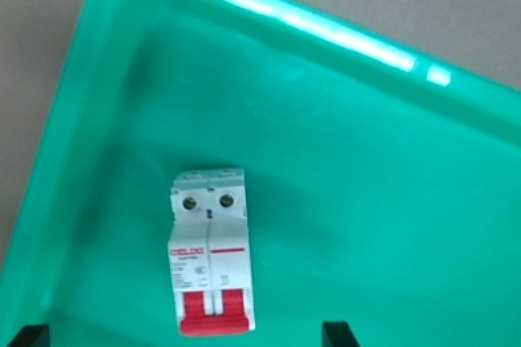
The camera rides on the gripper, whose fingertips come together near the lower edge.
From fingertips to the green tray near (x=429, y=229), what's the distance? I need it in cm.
about 18.2 cm
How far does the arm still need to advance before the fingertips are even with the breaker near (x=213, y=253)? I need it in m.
about 0.067 m
